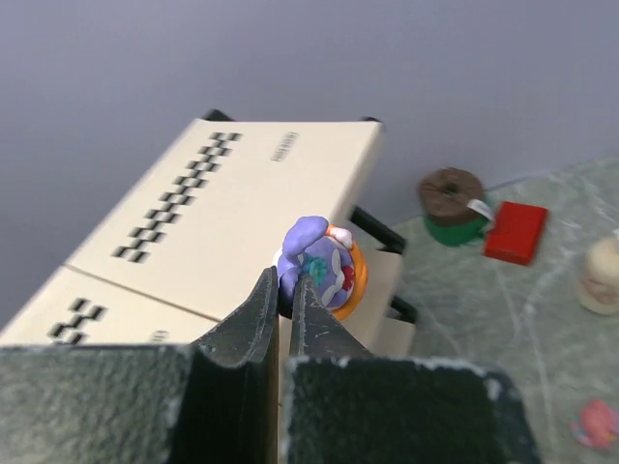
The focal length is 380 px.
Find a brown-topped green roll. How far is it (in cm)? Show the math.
Position in the image: (446, 192)
Endpoints: (423, 206), (481, 186)
Apparent span = sqrt((481 - 423)**2 + (206 - 186)**2) = 61 px
Physical span ~ 10.9 cm
Depth = focal length * physical span / apparent span = 380 * 10.9 / 61 = 67.9 cm
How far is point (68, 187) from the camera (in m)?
0.611
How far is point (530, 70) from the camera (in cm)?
62.5
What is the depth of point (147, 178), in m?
0.420
